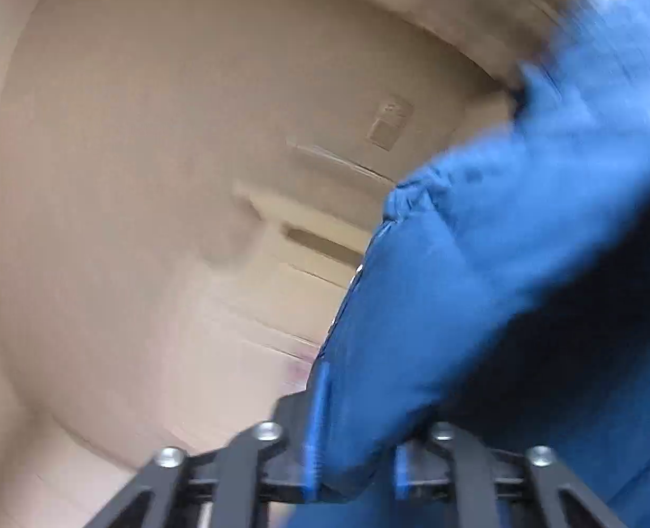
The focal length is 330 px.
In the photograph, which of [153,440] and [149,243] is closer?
[149,243]

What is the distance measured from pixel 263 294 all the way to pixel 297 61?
0.800 metres

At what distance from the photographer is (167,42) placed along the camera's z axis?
860 millimetres

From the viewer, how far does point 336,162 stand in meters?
1.010

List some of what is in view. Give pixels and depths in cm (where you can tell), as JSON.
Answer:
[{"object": "beige wall", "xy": [143, 153], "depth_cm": 99.9}, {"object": "jacket", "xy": [514, 285]}]

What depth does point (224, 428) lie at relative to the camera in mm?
1334

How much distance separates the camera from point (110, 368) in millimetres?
1252

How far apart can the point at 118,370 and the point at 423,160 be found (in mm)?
1553

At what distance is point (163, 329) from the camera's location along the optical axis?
118.1 centimetres

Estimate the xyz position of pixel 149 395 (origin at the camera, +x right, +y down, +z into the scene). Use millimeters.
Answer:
(-836, 588, 1283)

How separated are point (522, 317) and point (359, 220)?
1003 mm

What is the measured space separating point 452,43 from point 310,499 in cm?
91.4

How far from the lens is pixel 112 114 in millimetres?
945

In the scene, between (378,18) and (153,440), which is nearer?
(378,18)

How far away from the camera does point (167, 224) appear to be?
1074 millimetres

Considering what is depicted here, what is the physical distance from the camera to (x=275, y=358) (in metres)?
1.210

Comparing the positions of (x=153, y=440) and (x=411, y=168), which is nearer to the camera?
(x=411, y=168)

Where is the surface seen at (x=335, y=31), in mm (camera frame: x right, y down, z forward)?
(15, -755, 866)
